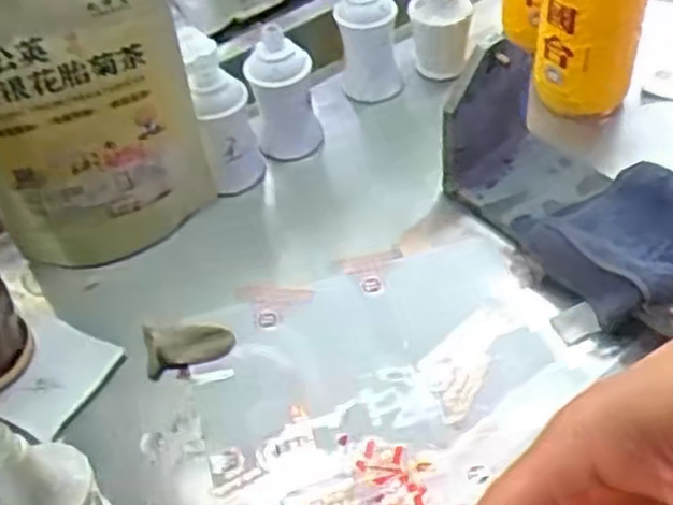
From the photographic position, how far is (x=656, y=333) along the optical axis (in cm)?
59.6

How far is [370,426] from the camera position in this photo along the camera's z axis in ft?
1.91

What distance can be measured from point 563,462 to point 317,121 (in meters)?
0.58

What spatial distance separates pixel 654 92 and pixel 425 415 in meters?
0.40

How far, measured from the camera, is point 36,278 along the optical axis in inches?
27.00

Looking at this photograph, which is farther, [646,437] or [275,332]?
[275,332]

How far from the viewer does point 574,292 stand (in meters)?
0.63

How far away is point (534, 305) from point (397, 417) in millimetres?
140

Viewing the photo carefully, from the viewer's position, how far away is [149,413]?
60.1cm

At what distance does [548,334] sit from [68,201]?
14.80 inches

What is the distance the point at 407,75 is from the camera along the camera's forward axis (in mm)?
815

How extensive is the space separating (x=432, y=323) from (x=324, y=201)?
0.16 meters

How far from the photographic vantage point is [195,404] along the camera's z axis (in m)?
0.61

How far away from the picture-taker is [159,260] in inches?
26.69

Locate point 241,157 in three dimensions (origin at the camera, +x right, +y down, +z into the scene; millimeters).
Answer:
(-81, -81, 716)

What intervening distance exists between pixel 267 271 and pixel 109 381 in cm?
14.1

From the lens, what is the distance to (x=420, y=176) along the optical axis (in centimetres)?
76.3

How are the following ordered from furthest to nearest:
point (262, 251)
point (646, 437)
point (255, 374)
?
point (262, 251) → point (255, 374) → point (646, 437)

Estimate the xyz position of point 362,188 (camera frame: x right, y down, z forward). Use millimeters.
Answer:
(24, -57, 744)

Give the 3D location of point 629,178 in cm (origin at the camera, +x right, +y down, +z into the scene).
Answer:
(23.6, -5.9, 65.6)

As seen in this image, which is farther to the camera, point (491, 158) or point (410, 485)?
point (491, 158)

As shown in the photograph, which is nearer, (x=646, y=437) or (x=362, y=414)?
(x=646, y=437)

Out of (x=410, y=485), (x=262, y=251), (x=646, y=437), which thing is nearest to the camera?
(x=646, y=437)
